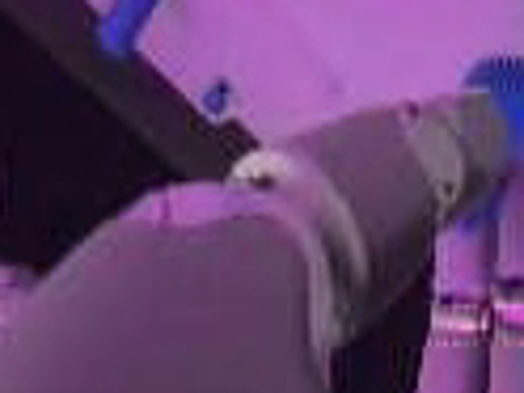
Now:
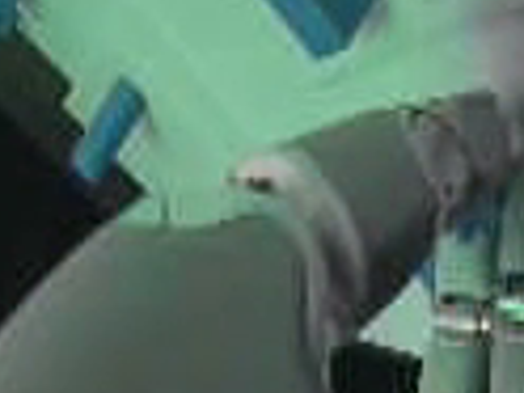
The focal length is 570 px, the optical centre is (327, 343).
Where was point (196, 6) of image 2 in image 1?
out of view
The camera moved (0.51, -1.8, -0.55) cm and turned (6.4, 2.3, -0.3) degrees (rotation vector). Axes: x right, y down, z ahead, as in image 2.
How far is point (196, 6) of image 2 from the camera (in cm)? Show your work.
In image 1: out of view, so can't triangulate
Depth by eye ≈ 17.2 cm
